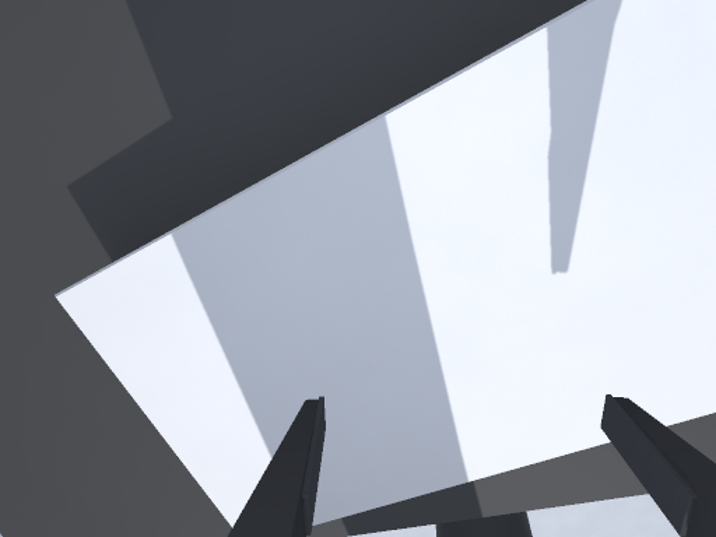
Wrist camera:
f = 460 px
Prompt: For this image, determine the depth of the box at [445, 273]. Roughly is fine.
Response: 13 centimeters

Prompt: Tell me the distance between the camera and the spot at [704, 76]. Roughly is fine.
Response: 11 centimeters

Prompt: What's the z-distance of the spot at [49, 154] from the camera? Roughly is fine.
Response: 17 centimeters

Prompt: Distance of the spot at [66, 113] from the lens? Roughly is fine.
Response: 16 centimeters

